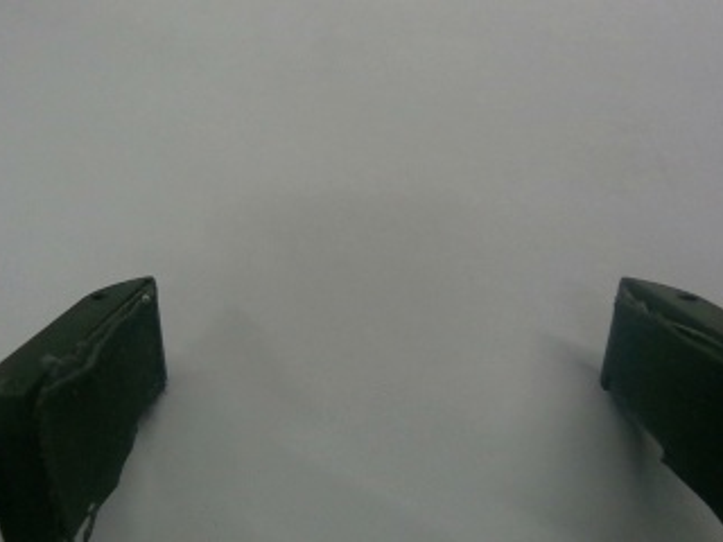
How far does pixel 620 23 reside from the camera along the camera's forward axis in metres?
0.192

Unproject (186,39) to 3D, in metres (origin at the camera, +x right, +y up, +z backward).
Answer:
(-0.065, 0.086, -0.179)

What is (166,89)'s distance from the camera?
0.161m

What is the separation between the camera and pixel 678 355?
2.85 inches

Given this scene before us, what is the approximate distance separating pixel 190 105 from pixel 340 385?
10.4 centimetres

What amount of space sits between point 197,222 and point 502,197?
0.082 metres

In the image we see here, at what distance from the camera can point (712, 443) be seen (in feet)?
0.223

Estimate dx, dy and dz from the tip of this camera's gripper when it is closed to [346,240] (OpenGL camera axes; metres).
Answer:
(-0.008, 0.014, -0.016)

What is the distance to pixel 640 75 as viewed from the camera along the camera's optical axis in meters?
0.171

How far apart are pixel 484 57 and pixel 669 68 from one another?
2.51 inches

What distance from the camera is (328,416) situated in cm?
10.4

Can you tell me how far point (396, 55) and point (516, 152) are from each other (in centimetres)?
6.1

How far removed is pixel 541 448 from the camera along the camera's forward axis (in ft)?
0.339

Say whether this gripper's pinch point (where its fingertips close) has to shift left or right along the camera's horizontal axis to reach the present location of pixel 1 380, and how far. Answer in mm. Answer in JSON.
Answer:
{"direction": "left", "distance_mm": 47}

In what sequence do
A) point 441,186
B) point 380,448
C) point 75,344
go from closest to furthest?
point 75,344 → point 380,448 → point 441,186

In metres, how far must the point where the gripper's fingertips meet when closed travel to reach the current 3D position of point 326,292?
0.015

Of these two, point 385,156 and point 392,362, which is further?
point 385,156

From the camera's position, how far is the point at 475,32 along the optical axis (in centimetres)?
18.6

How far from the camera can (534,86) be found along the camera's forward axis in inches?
6.53

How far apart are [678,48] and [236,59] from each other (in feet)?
0.525

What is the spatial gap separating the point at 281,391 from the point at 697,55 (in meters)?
0.187

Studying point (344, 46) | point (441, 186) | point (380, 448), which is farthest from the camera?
point (344, 46)

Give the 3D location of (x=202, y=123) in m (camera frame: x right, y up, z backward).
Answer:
(-0.049, 0.046, -0.149)

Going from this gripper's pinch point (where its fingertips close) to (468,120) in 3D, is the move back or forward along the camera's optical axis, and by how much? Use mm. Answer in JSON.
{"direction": "forward", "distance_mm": 42}

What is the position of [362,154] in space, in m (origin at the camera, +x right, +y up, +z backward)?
(0.000, 0.034, -0.144)

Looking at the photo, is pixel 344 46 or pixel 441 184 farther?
pixel 344 46
